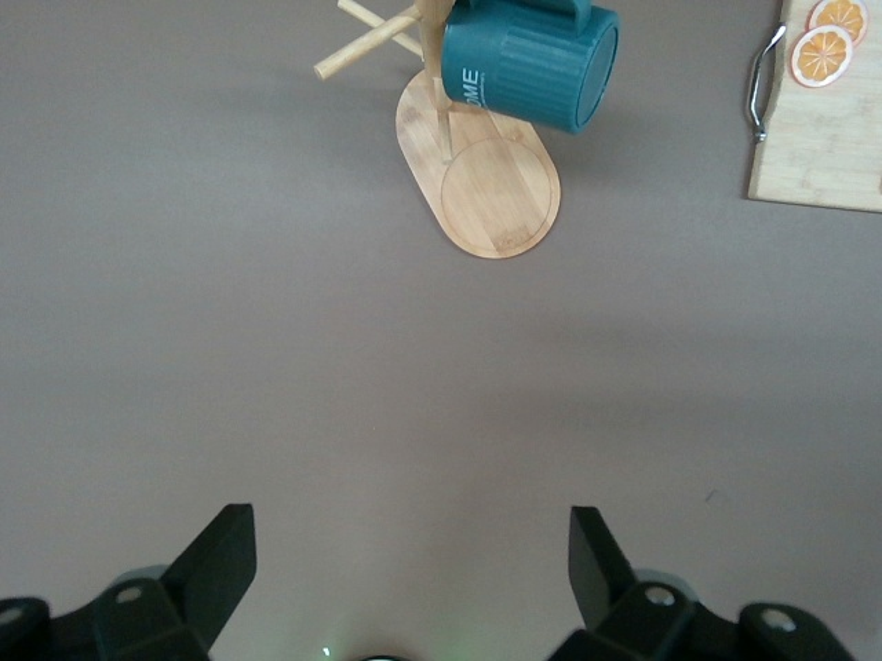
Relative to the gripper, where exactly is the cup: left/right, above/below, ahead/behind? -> 6 cm right / 22 cm up / 19 cm forward
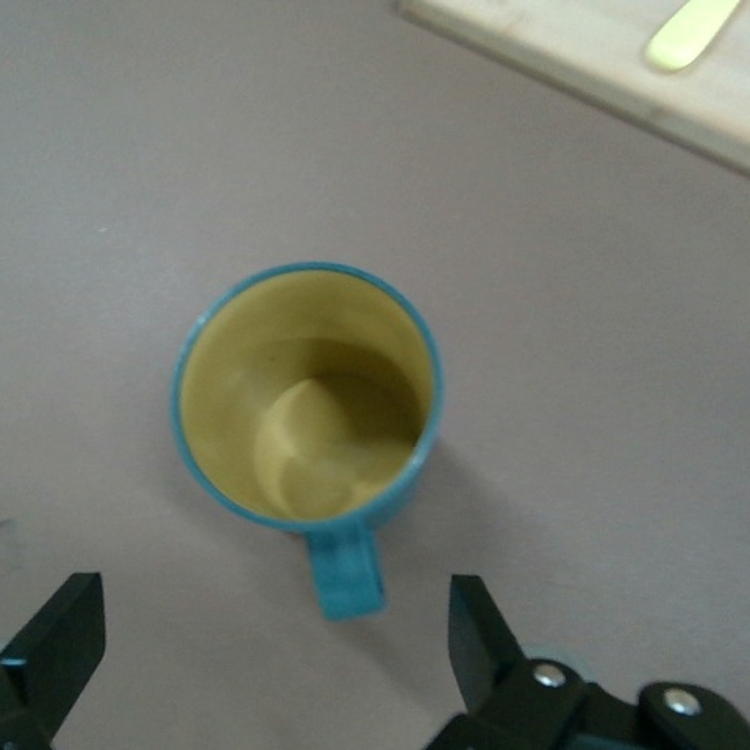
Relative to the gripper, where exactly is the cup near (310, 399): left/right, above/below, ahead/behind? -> 1 cm right / 4 cm up / 12 cm forward
